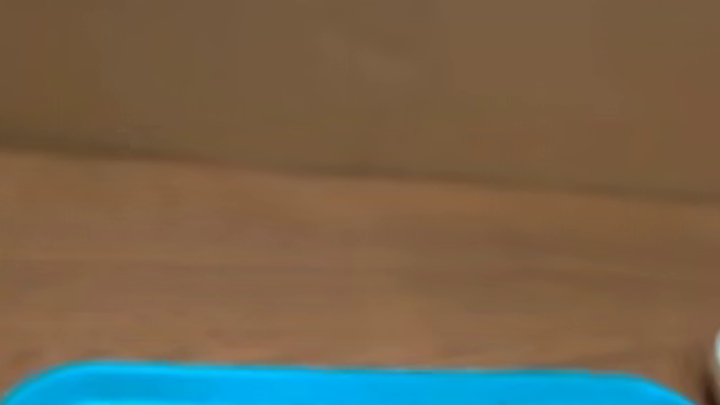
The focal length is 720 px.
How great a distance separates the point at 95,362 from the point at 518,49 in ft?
1.601

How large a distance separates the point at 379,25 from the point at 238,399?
367 millimetres

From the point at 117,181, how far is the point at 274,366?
0.772 feet

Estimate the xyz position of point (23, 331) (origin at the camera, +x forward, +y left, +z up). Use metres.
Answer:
(0.386, 0.189, -0.072)

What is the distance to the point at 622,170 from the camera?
2.668ft

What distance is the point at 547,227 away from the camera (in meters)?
0.690

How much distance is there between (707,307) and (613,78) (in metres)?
0.246

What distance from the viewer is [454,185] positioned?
28.51 inches

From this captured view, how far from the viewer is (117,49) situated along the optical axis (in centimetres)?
56.0

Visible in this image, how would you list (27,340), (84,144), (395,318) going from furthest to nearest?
(84,144) > (395,318) > (27,340)

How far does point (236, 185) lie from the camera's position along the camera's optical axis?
1.993 ft

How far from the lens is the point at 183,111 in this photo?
60.6cm

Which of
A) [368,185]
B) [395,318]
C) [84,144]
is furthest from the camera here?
[368,185]

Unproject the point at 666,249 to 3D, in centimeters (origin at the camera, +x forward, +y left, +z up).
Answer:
(71.3, -29.4, -4.6)

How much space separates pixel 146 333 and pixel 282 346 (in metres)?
0.082

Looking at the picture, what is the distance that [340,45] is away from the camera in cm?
62.1

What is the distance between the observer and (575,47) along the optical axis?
2.313ft

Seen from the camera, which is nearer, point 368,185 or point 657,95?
point 368,185

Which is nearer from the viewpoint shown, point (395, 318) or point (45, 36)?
point (395, 318)

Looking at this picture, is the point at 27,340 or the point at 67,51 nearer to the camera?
the point at 27,340

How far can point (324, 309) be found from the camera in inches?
18.91

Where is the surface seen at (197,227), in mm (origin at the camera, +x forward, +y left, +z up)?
(532, 124, -19)

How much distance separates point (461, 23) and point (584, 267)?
241mm
